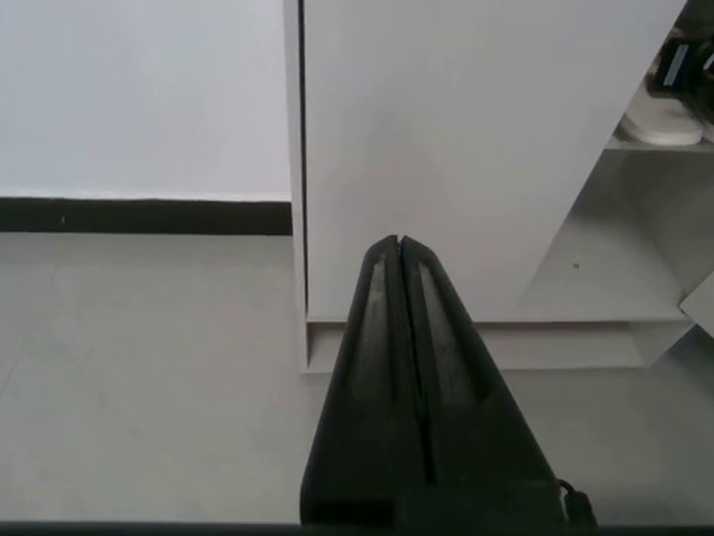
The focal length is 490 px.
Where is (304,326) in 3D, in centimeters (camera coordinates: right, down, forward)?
(-5.1, 5.5, 45.4)

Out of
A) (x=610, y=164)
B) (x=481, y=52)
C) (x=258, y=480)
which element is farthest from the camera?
(x=610, y=164)

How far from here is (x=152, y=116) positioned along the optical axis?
527 mm

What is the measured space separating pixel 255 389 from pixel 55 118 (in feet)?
1.199

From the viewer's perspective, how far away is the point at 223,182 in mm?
592

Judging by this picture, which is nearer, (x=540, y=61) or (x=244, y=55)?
(x=540, y=61)

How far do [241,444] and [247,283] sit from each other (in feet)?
0.645

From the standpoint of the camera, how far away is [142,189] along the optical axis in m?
0.592

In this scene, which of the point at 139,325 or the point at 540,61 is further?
the point at 139,325

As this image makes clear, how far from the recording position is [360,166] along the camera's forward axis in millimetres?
318

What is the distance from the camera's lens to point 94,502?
0.445 meters

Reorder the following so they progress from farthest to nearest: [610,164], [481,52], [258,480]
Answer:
[610,164], [258,480], [481,52]

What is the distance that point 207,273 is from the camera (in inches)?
23.83

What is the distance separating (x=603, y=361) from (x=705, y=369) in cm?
13.7

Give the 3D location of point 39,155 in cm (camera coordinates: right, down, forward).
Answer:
(-36.6, -12.9, 55.1)

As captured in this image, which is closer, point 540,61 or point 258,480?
point 540,61

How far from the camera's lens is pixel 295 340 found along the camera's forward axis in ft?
1.845

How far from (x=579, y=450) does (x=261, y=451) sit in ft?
1.114

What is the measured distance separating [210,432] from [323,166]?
322mm

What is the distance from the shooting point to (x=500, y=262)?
40.6 cm

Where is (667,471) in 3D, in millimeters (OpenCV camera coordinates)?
(334, 219, 508)

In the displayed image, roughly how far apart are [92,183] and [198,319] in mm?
210

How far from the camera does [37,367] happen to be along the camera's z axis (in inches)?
20.50
